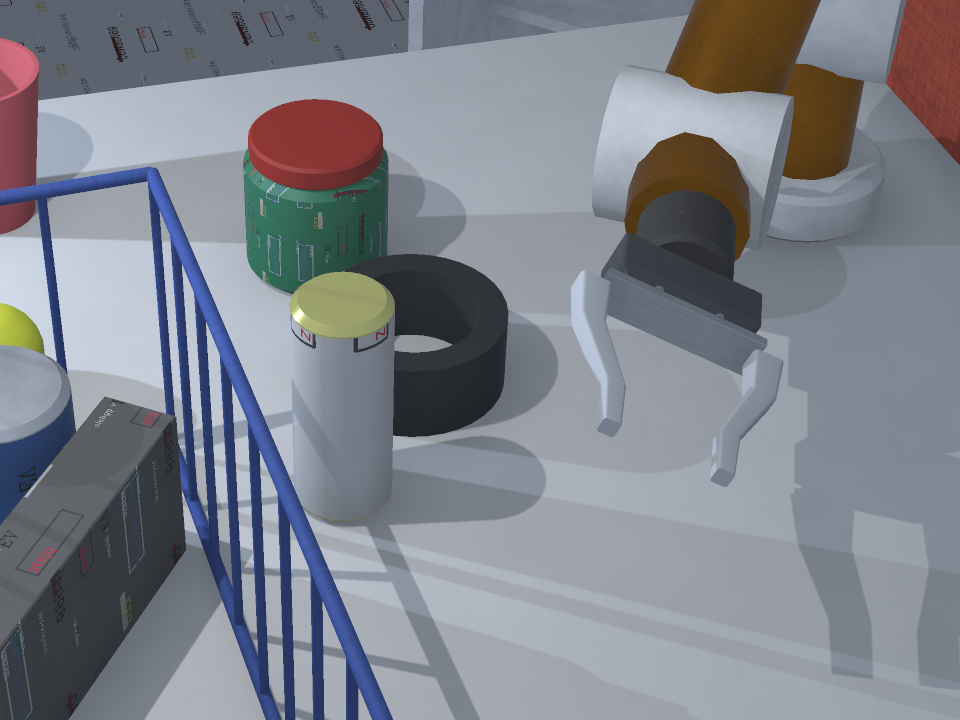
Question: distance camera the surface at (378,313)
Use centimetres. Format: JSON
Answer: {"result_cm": 99}

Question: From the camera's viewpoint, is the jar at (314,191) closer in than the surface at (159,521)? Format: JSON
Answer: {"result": false}

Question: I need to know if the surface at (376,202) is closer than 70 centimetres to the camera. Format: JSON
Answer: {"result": false}

